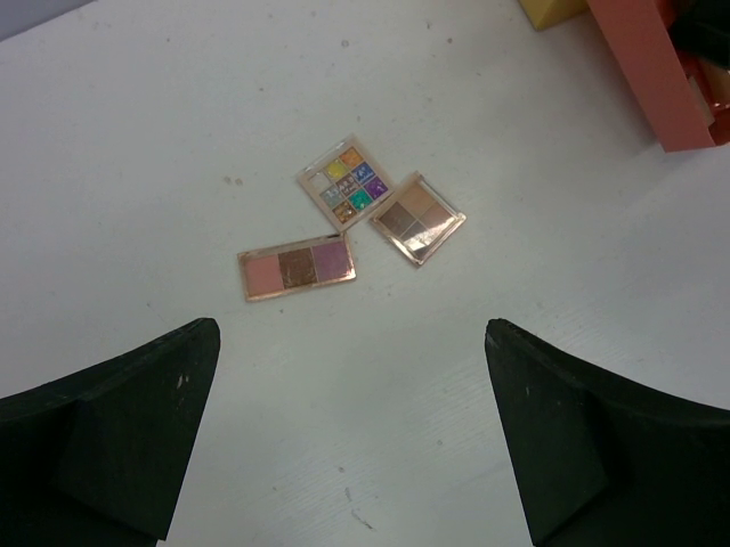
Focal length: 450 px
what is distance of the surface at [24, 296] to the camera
Roughly 40.9 centimeters.
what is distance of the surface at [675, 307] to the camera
Roughly 43.0 centimeters.
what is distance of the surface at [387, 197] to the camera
Roughly 43.1 centimeters.
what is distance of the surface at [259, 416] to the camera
Roughly 40.3 centimeters.
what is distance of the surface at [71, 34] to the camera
Roughly 44.1 centimeters.
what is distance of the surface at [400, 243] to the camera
Roughly 42.5 centimeters.
